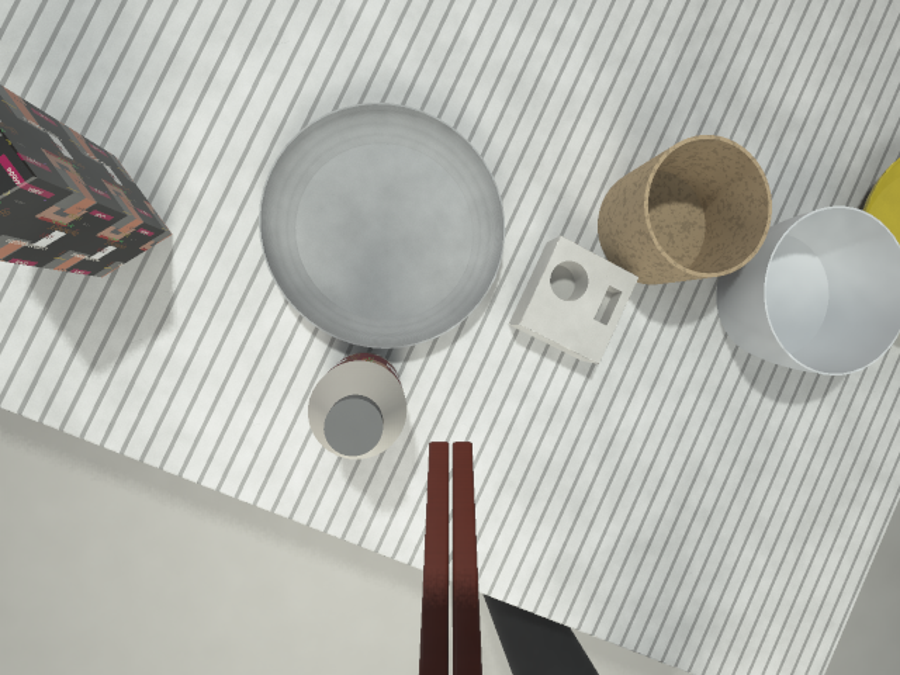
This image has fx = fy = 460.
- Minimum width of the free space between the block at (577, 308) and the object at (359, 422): 103 mm
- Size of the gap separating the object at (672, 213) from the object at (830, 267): 18 mm
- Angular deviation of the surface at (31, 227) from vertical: 0 deg
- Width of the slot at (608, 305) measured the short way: 13 mm
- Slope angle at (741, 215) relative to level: 90 deg
